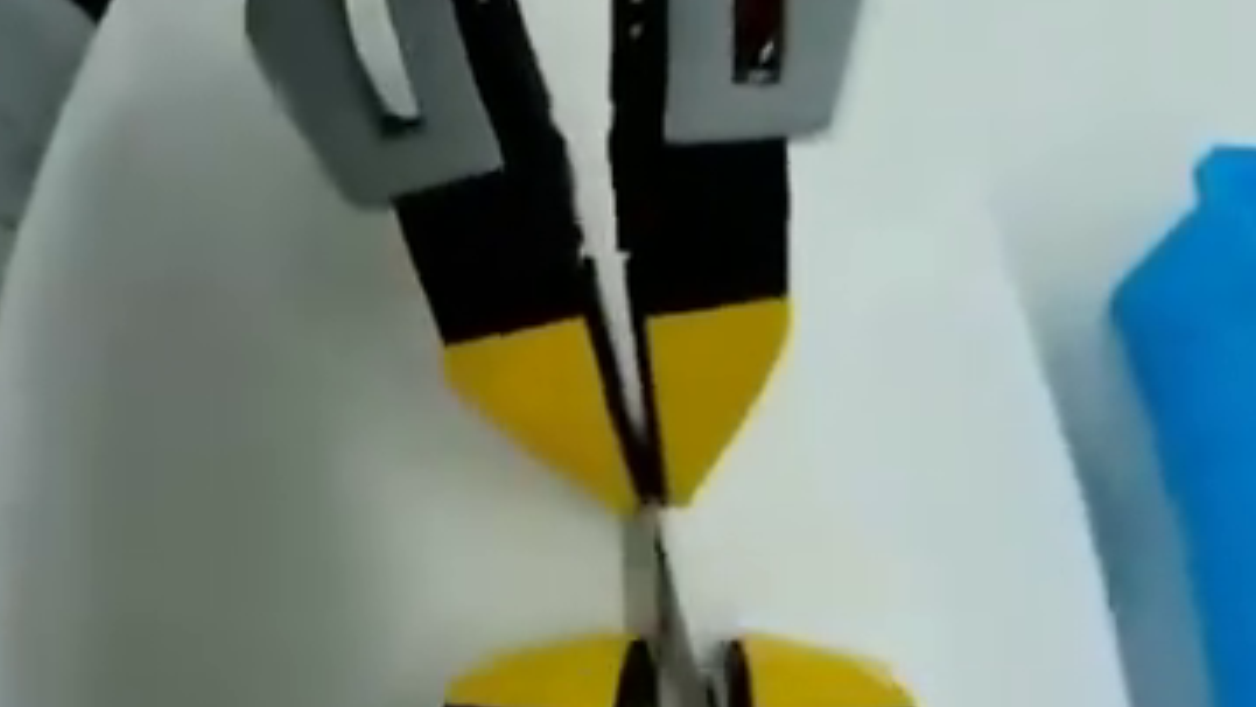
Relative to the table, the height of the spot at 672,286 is 5.3 centimeters.
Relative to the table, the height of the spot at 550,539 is 0.0 centimeters.
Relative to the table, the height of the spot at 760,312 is 4.9 centimeters.
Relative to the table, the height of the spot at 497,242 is 5.6 centimeters.
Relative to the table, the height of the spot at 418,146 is 6.9 centimeters.
